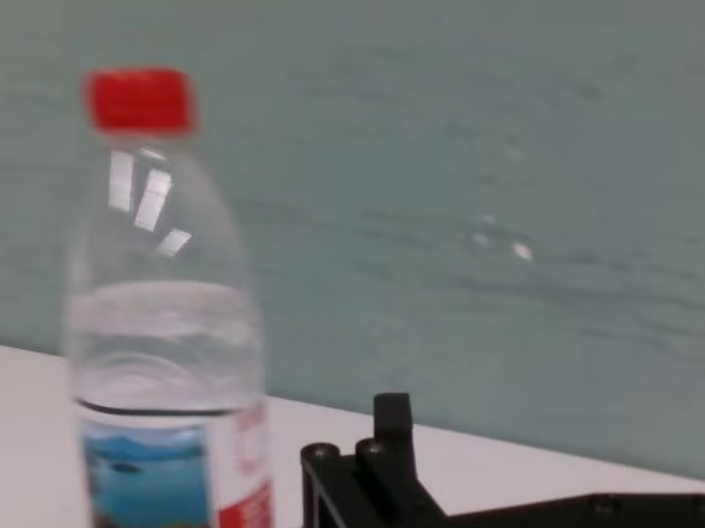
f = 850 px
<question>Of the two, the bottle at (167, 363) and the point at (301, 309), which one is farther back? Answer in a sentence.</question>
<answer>The point at (301, 309) is more distant.</answer>
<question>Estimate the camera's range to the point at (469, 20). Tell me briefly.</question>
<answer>Maybe 0.503 meters.</answer>
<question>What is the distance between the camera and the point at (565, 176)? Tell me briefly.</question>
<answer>Roughly 0.495 meters from the viewpoint.</answer>
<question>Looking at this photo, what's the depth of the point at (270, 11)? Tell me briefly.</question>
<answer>Maybe 0.566 meters.</answer>
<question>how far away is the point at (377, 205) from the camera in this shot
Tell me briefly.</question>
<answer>Around 0.558 meters.</answer>
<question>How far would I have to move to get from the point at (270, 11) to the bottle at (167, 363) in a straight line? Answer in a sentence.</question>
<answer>I get 0.365 meters.</answer>
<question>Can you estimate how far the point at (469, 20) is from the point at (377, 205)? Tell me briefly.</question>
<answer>~0.129 meters</answer>
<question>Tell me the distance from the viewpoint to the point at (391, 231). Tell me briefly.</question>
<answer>Maybe 0.556 meters.</answer>
